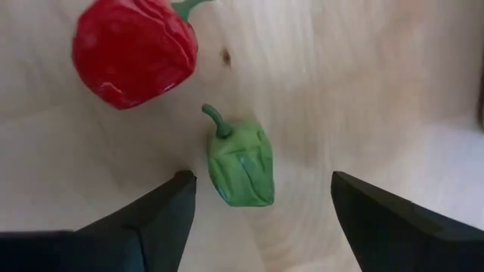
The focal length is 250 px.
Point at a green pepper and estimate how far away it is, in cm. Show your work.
Pixel: (242, 168)
Edge pixels: (207, 158), (271, 152)
Size in the image = sqrt((271 - 207)^2 + (158 - 152)^2) = 64 px
Real size ≈ 2.2 cm
Depth = focal length * real size / size in the image = 250 * 2.2 / 64 = 8.6 cm
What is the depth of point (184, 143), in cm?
10.1
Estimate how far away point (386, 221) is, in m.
0.073
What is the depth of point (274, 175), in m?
0.116
